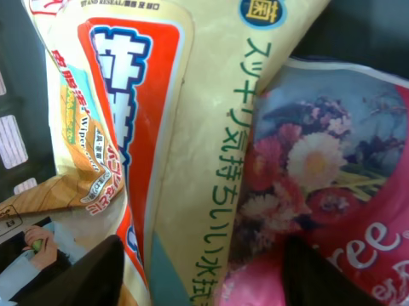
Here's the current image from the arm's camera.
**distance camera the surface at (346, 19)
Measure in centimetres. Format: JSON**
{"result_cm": 10.1}

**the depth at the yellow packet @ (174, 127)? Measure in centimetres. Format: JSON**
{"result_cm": 7.3}

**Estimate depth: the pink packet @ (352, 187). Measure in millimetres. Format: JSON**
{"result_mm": 75}

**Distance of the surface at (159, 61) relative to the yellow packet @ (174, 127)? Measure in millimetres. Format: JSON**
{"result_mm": 18}

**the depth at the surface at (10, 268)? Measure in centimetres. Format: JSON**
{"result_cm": 10.7}

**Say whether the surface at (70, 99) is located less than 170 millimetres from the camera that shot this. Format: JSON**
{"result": true}

